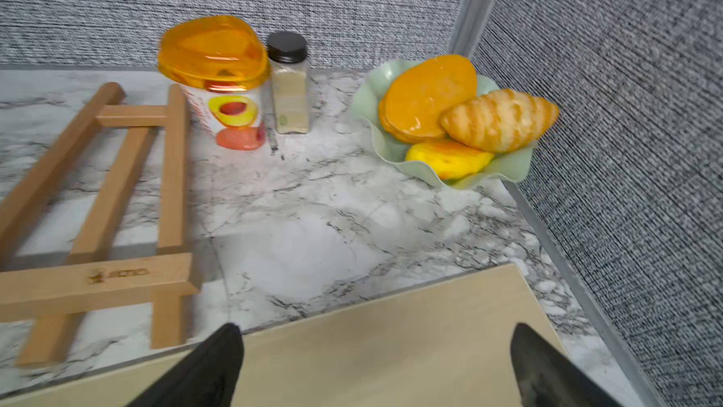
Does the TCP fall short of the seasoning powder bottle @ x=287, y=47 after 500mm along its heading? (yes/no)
No.
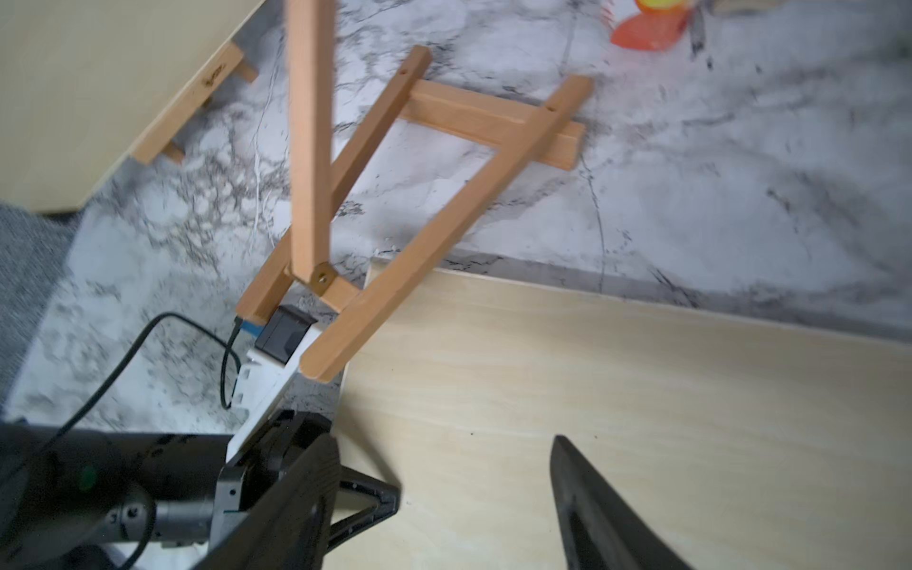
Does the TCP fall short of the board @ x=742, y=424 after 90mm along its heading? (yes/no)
No.
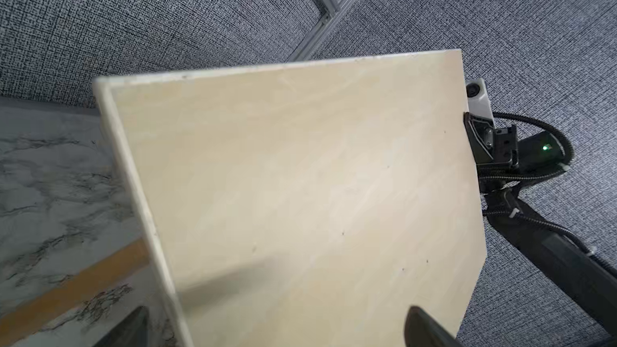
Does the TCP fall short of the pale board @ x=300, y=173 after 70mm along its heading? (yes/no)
No.
